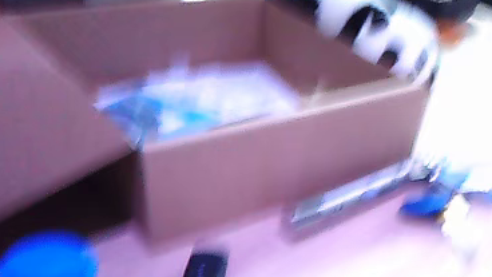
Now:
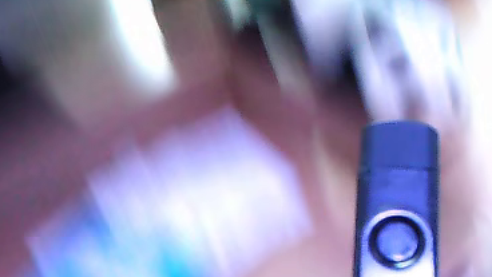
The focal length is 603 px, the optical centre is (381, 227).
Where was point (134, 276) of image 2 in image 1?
[171, 118]
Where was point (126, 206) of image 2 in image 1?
[175, 85]
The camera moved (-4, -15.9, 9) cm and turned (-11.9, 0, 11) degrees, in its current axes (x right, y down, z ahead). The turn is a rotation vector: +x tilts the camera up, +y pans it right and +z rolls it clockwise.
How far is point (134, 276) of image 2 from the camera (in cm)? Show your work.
Same point in image 1: (171, 118)
Lens distortion: small
With the camera's turn undone = (171, 118) rotated by (11.9, 0, -11) degrees = (129, 28)
Parallax in y = 28 - 276 = -248 px
Pixels from centre = 28 - 227 = -199 px
Depth = (focal length * move down - pixels from centre * move ahead) / parallax = (603 * (-15.9) - (-199) * 9) / (-248) = (-9587.7 - (-1791)) / (-248) = -7796.7 / (-248) = 31.4 cm
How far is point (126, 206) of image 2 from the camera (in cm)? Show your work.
Same point in image 1: (175, 85)
Lens distortion: small
With the camera's turn undone = (175, 85) rotated by (11.9, 0, -11) degrees = (124, -9)
Parallax in y = -9 - 206 = -215 px
Pixels from centre = -9 - 227 = -236 px
Depth = (focal length * move down - pixels from centre * move ahead) / parallax = (603 * (-15.9) - (-236) * 9) / (-215) = (-9587.7 - (-2124)) / (-215) = -7463.7 / (-215) = 34.7 cm
